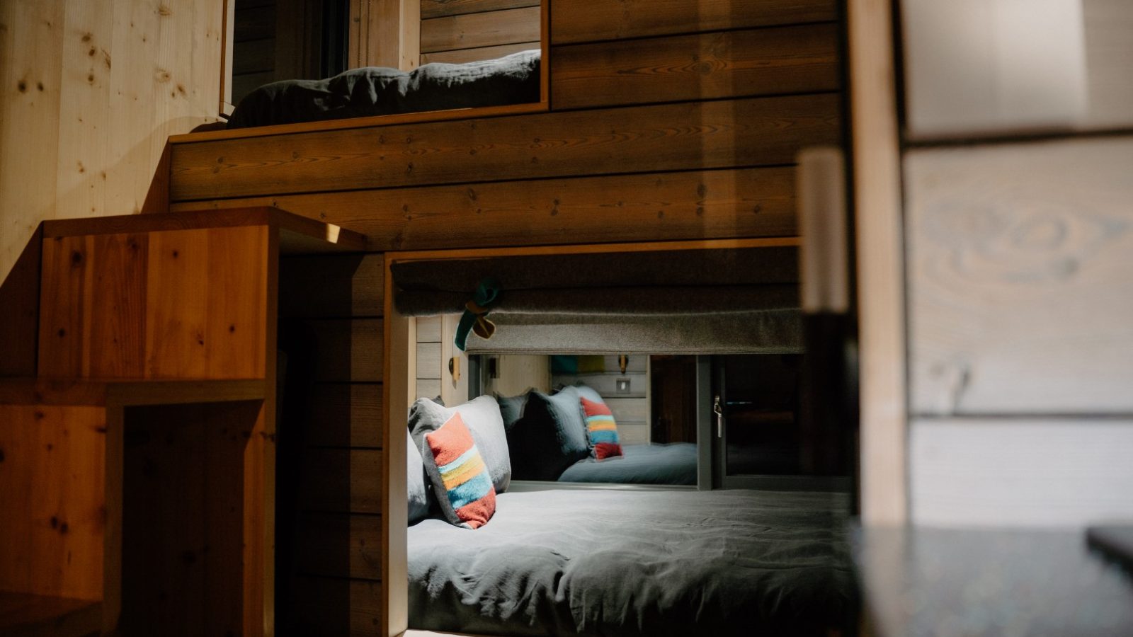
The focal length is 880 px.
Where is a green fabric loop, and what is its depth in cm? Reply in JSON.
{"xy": [481, 301], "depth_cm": 272.1}
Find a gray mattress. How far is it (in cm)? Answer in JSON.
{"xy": [636, 565], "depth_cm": 311.5}
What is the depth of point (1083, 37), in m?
1.252
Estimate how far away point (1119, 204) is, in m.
1.211
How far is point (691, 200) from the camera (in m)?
2.673
